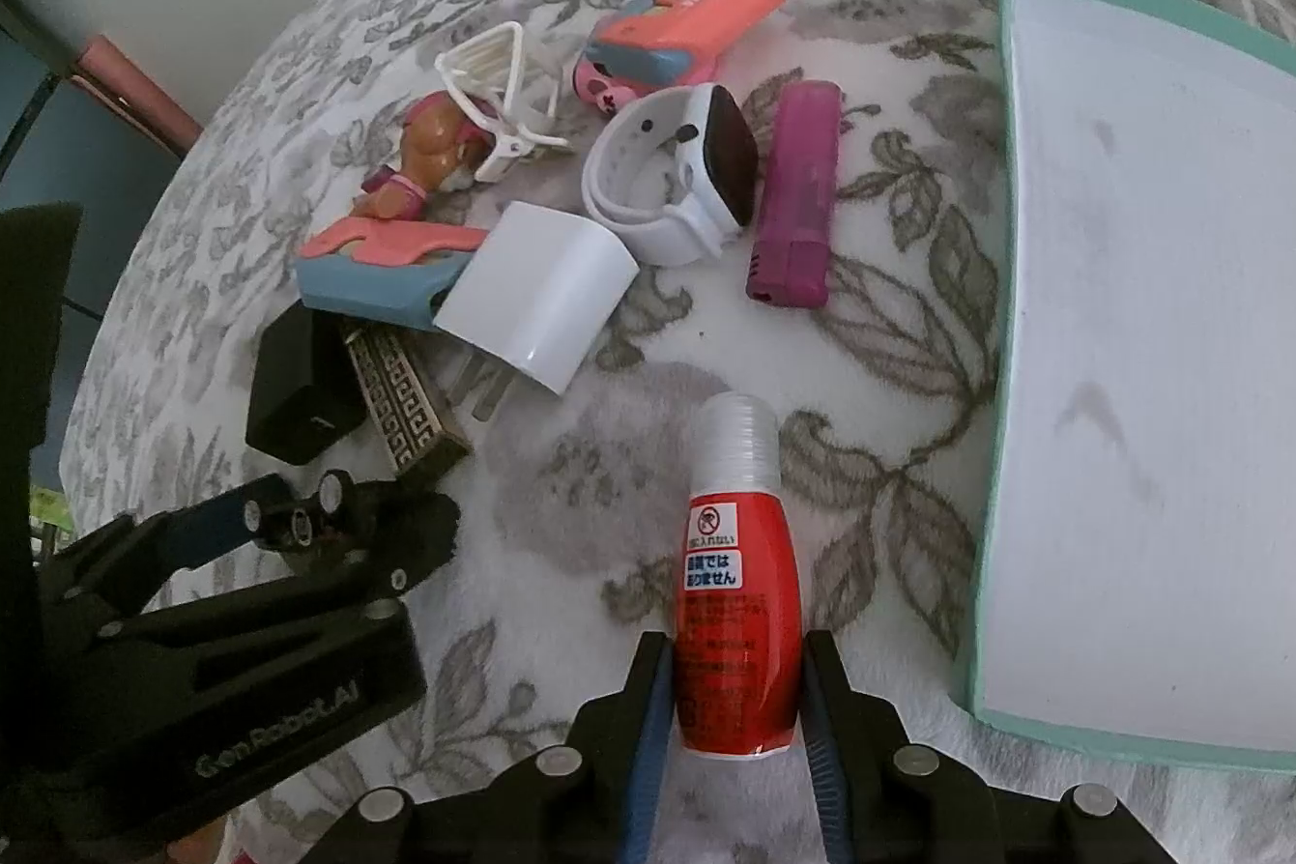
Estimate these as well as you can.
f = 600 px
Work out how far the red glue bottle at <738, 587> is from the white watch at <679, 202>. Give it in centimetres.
9.5 centimetres
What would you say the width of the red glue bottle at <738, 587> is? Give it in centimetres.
2.4 centimetres
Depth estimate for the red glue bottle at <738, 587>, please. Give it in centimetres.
11.5 centimetres
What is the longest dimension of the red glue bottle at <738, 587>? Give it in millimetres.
77 millimetres
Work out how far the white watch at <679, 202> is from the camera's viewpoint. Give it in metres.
0.136 metres
